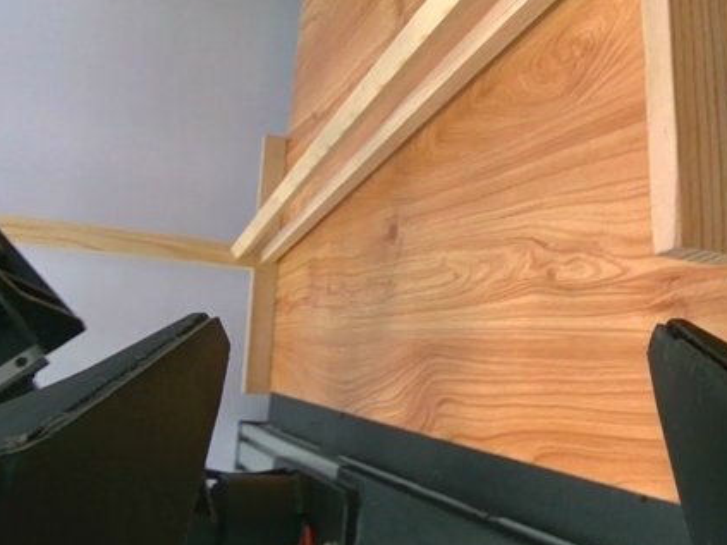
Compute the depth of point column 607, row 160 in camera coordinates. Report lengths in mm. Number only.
262
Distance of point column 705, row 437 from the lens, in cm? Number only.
11.8
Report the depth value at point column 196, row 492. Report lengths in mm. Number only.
140
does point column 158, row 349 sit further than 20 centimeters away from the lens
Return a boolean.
false
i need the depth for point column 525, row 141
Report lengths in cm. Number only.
32.0
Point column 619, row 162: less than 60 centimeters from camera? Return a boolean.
true
